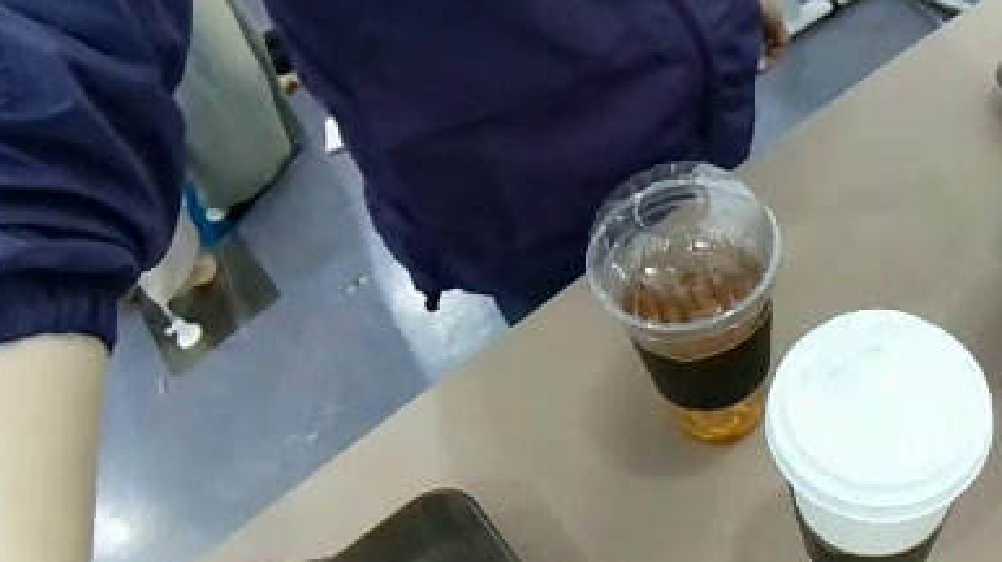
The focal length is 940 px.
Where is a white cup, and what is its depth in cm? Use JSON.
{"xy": [878, 417], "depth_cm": 35.0}
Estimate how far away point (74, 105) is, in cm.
32.8
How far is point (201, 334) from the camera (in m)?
1.933
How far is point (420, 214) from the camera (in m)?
0.693
